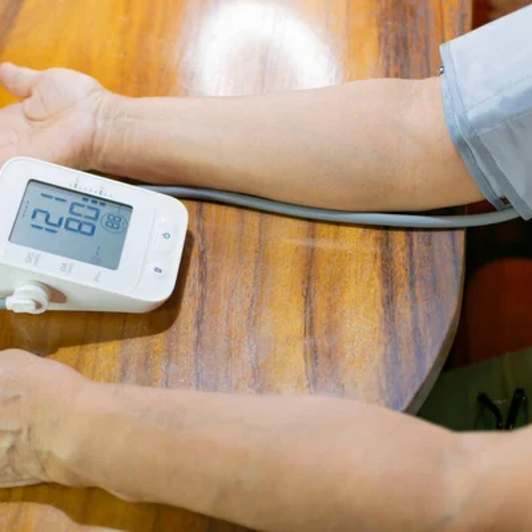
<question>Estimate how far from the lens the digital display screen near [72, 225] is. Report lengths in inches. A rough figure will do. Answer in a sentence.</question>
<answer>The digital display screen near [72, 225] has a depth from the camera of 25 inches.</answer>
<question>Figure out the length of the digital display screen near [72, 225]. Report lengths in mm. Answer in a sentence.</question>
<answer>Taking its longest dimension, the digital display screen near [72, 225] measures about 73 millimeters.</answer>
